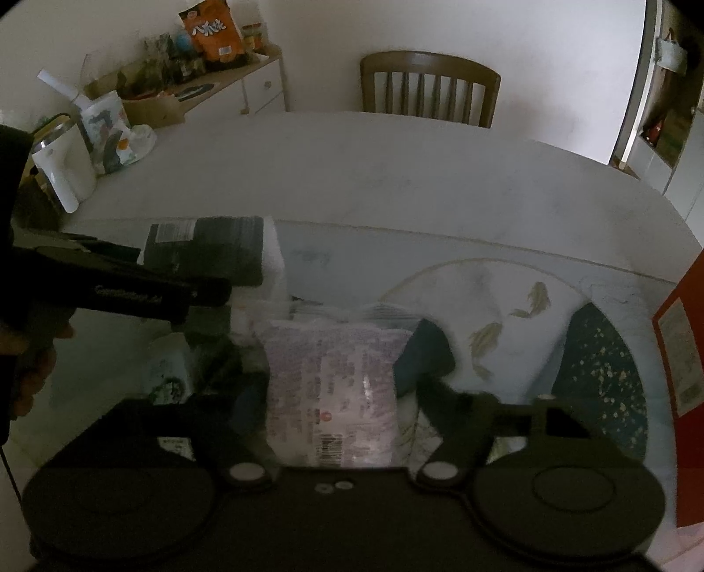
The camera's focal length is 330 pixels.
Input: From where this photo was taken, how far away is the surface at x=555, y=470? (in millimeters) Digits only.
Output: 49
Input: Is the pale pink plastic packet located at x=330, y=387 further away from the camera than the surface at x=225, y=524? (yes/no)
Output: Yes.
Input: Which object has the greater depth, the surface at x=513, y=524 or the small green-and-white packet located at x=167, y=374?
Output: small green-and-white packet located at x=167, y=374
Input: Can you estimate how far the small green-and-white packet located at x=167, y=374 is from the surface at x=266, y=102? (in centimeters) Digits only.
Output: 100.1
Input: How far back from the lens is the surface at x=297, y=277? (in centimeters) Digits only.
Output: 26.2
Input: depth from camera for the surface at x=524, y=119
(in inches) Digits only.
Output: 35.7
